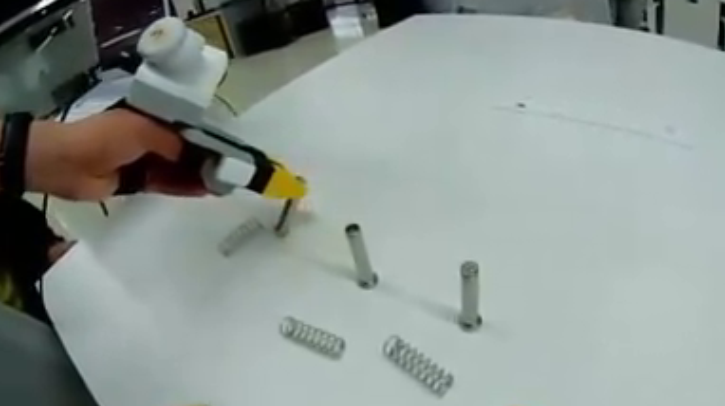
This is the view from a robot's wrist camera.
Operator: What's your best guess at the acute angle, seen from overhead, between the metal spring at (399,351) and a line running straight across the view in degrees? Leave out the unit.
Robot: 48
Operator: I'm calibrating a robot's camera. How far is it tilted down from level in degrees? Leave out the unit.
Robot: 35
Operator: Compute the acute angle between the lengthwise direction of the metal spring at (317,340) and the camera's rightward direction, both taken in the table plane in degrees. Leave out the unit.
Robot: 32
